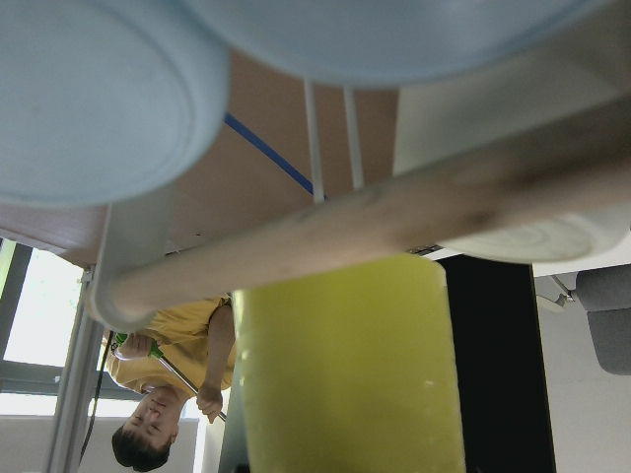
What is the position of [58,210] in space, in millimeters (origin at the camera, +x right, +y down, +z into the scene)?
(-270, -26, 477)

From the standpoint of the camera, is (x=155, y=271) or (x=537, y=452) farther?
(x=537, y=452)

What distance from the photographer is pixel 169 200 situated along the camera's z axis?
0.499ft

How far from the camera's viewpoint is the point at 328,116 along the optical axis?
1.064 feet

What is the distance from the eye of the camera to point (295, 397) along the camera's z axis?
0.392 feet

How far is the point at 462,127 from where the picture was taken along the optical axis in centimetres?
13.0

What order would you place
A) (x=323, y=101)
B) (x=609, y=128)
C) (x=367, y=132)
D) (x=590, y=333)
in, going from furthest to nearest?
(x=590, y=333), (x=367, y=132), (x=323, y=101), (x=609, y=128)

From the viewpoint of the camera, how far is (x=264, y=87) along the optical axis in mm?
297

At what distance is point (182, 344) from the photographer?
62.77 inches

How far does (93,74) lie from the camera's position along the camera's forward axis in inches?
2.64

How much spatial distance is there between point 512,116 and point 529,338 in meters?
0.350

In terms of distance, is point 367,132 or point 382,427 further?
point 367,132

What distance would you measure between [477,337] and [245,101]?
31.6cm

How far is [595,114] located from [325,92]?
0.820 feet

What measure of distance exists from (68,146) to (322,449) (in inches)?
3.56

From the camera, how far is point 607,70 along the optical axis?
0.120 m

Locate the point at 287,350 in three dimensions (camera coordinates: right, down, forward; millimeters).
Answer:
(-8, 31, 122)

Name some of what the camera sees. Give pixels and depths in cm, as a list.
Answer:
- person (182, 330): 158.1 cm
- IKEA cup (346, 374): 11.7 cm
